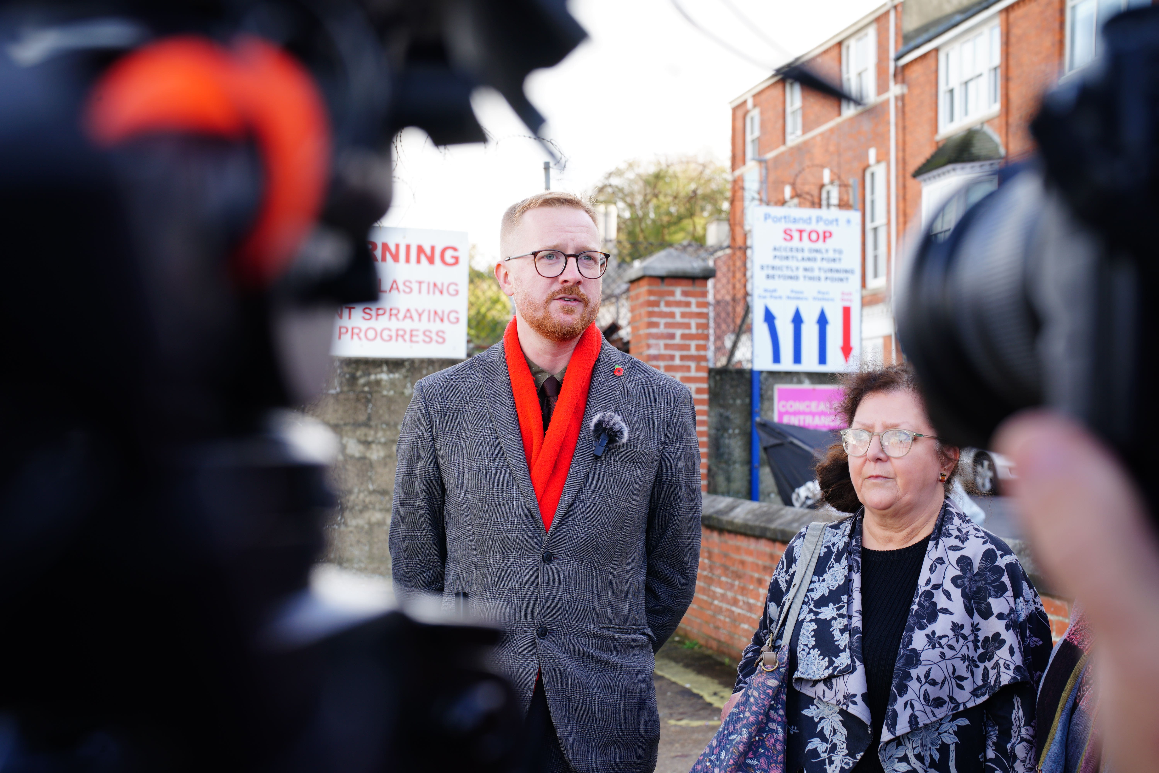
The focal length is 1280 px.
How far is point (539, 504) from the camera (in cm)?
184.4
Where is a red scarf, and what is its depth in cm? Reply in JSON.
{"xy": [563, 415], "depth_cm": 188.0}
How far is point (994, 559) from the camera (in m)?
1.795
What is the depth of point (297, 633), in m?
0.956
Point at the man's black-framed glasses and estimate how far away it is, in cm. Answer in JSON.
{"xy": [560, 262], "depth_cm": 191.9}
